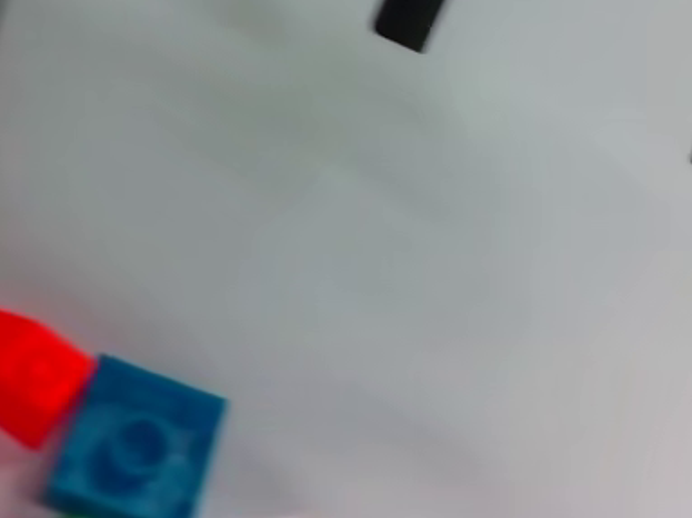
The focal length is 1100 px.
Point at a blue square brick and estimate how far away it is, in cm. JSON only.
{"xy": [134, 461], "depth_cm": 23.4}
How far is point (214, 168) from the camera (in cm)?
30.3
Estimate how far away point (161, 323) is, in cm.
26.8
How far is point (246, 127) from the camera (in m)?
0.318
